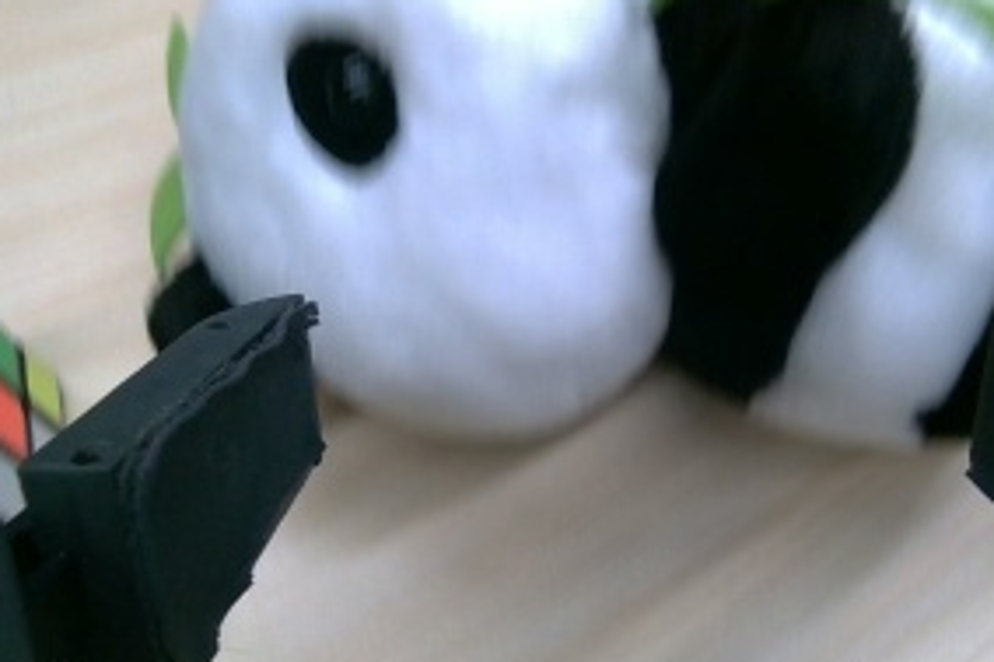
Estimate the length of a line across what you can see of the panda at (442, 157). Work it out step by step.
Physical size ≈ 9.1 cm
Opposite edges: (183, 157), (656, 157)
Size in the image = 656 - 183 = 473 px
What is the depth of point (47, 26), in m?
0.287
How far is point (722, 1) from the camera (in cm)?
12.2
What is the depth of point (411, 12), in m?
0.123
